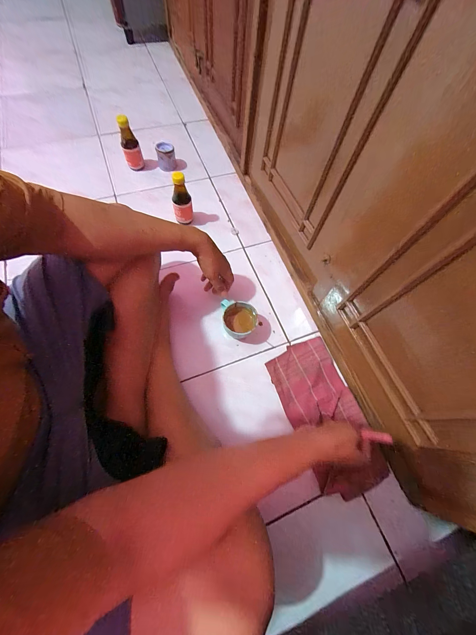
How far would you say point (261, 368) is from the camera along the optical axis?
0.568m

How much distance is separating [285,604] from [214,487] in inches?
12.83

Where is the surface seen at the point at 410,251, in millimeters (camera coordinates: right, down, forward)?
(235, -91, 332)

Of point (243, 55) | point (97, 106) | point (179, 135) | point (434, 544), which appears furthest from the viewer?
point (97, 106)

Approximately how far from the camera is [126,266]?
443 millimetres

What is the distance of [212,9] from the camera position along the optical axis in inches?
24.32

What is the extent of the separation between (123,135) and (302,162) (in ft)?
2.386

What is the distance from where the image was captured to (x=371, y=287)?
41.9 cm

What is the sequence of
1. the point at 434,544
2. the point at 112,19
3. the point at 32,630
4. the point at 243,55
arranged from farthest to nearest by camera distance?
1. the point at 112,19
2. the point at 243,55
3. the point at 434,544
4. the point at 32,630

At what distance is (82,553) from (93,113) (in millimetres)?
1461

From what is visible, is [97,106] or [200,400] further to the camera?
[97,106]

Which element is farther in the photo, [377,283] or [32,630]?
[377,283]

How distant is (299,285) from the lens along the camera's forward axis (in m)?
0.659

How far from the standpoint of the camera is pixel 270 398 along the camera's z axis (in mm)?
544

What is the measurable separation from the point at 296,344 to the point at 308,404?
13.8 centimetres

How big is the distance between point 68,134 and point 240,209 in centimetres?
84.2

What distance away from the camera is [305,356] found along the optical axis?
1.893ft

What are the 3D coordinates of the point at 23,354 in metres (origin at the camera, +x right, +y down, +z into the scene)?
(-0.299, 0.051, 0.339)

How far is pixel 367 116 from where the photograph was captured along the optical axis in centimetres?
34.9

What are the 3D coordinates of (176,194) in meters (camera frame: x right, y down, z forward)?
(-0.168, -0.336, 0.668)

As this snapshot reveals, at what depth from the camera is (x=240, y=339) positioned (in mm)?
592

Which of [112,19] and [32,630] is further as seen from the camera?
[112,19]

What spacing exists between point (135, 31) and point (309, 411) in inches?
82.93
